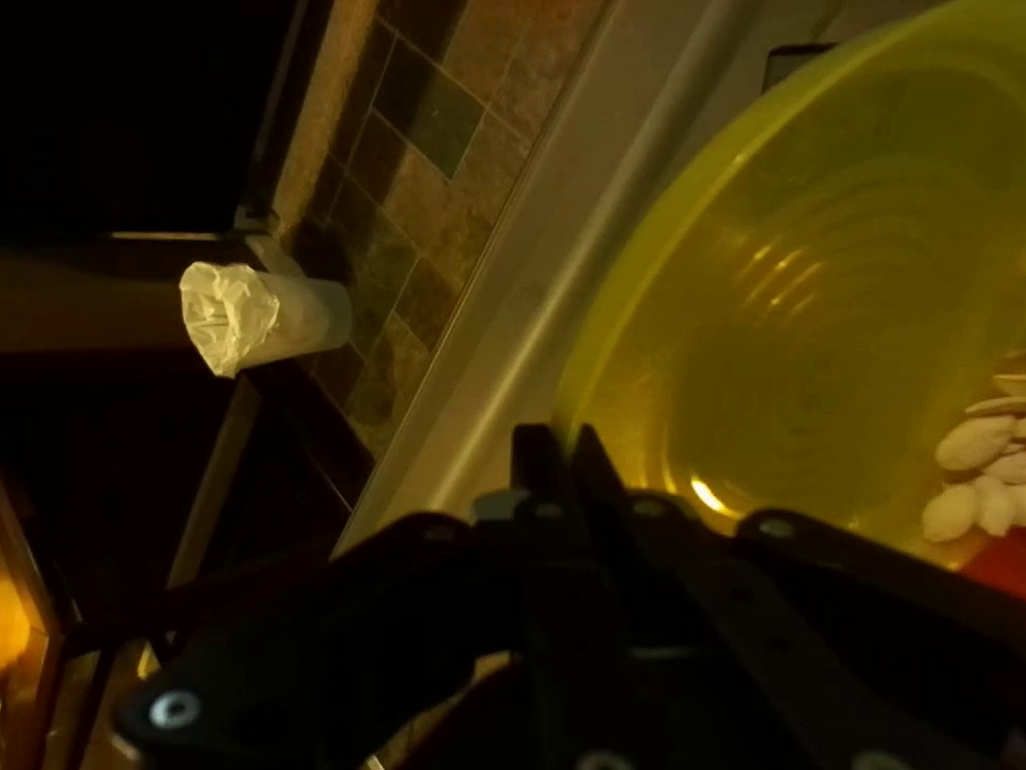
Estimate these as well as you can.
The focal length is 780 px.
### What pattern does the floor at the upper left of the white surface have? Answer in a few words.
Multicoloured rectangular tiles

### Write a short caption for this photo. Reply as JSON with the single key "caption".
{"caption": "A gripper reaches over a yellow bowl in a dimly lit room"}

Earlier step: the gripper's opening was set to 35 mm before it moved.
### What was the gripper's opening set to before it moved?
35 mm

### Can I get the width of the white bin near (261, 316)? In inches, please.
7.9

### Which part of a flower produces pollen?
The anther

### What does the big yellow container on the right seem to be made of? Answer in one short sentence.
It seems to be made of translucent plastic.

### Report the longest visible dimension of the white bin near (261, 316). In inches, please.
15.1

